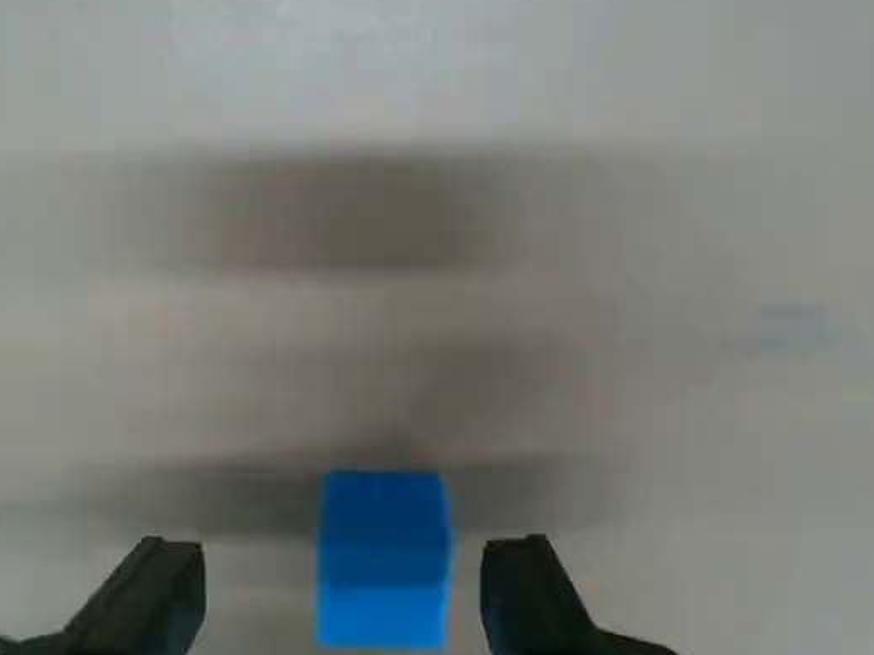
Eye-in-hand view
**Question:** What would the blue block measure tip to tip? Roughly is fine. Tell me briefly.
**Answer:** Approximately 2 inches.

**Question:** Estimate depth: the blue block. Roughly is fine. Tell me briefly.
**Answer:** Maybe 7 inches.

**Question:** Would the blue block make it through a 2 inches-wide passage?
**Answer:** Yes

